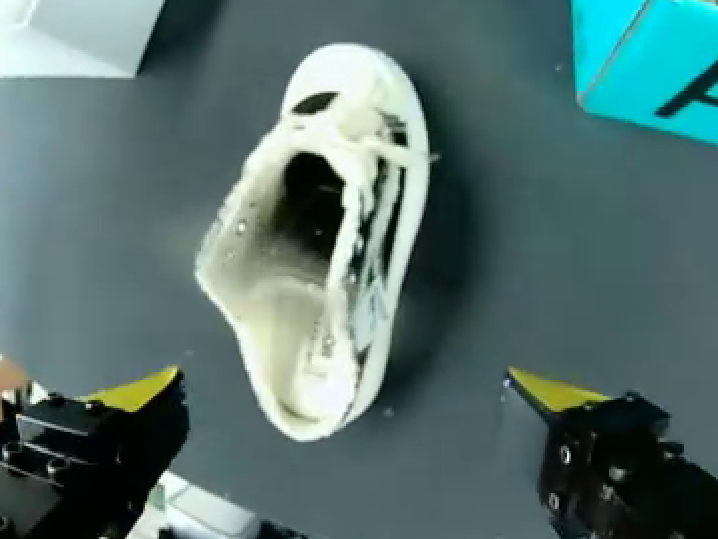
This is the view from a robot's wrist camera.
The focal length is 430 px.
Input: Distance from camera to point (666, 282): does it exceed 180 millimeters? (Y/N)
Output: Y
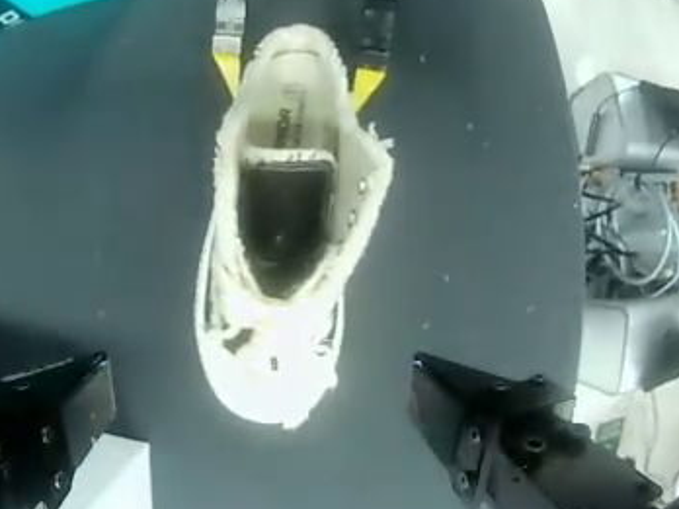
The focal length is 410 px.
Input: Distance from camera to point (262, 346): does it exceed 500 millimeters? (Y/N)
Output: N
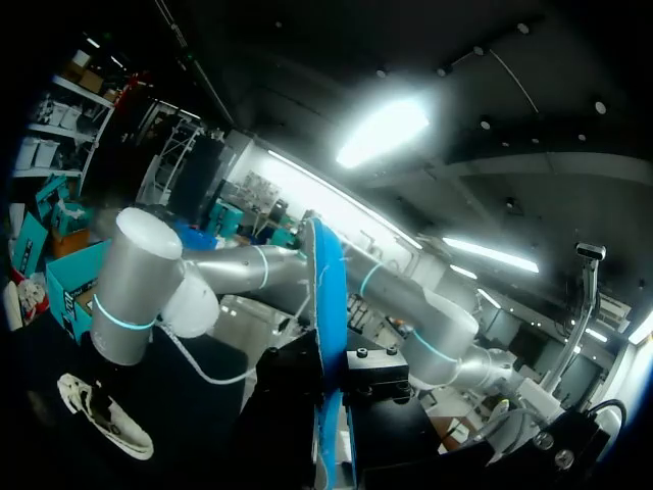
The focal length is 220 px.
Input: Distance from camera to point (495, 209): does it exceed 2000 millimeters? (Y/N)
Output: Y
